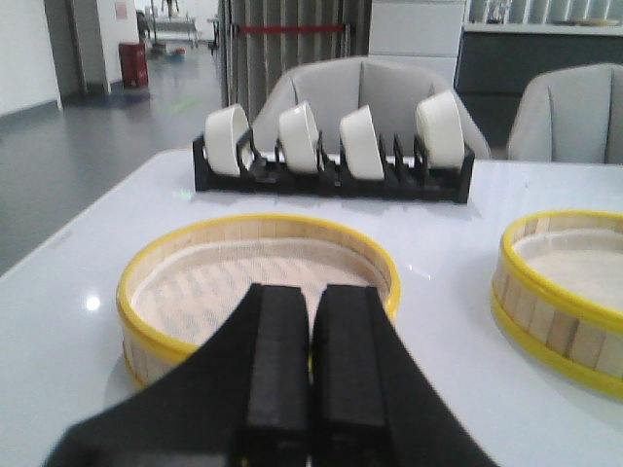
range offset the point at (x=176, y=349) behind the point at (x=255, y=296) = 19.7 cm
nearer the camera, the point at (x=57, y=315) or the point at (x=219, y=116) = the point at (x=57, y=315)
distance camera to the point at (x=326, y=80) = 102.5 cm
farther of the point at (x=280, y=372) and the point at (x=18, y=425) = the point at (x=18, y=425)
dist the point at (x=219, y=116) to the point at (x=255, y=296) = 63.3 cm
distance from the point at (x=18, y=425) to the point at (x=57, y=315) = 13.0 cm
